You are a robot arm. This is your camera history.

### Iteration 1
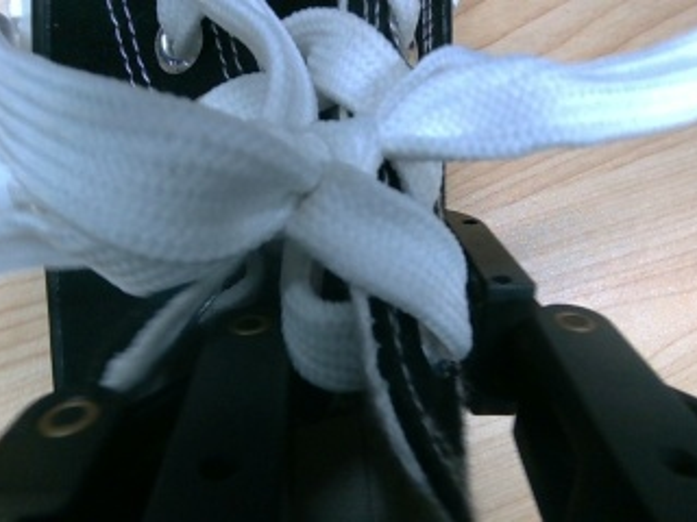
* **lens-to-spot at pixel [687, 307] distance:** 14.1 cm

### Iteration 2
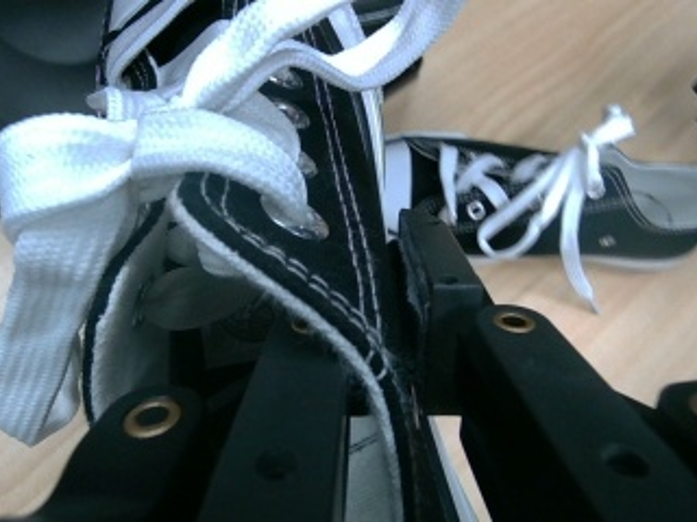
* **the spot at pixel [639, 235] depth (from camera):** 27.3 cm
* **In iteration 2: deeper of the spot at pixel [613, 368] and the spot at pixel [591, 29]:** The spot at pixel [591, 29]

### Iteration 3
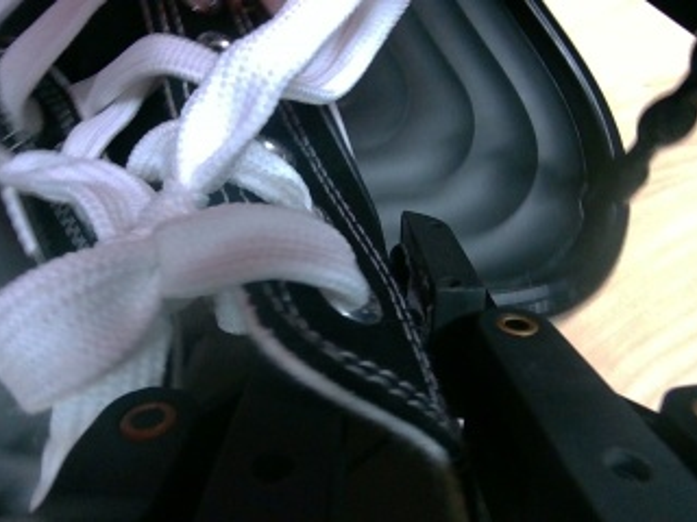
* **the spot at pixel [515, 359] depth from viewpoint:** 6.7 cm
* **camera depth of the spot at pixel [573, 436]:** 5.3 cm
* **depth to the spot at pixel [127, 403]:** 6.3 cm

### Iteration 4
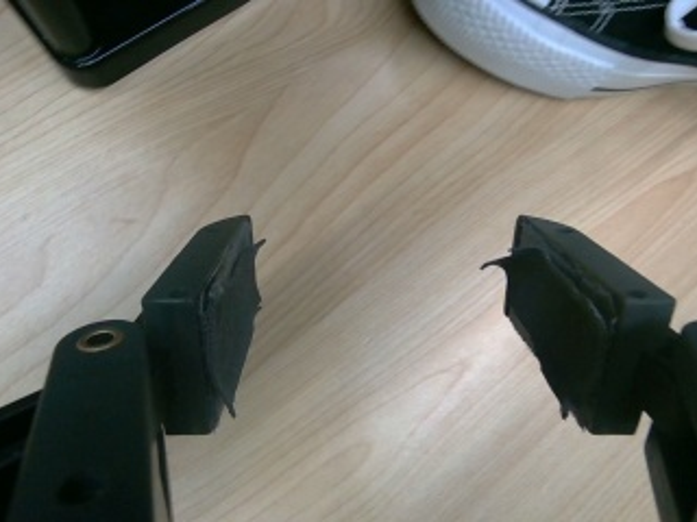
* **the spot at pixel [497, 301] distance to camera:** 19.3 cm
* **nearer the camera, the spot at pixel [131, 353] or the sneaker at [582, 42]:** The spot at pixel [131, 353]
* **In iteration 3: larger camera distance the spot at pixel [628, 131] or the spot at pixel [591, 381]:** The spot at pixel [628, 131]
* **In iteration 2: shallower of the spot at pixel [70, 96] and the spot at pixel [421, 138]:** The spot at pixel [70, 96]
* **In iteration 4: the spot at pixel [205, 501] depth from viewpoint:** 16.4 cm
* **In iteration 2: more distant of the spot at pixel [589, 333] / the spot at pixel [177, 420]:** The spot at pixel [589, 333]
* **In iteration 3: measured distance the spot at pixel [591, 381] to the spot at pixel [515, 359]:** 1.0 cm
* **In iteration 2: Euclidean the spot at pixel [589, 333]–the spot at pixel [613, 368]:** 2.7 cm
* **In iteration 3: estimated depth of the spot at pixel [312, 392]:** 6.5 cm
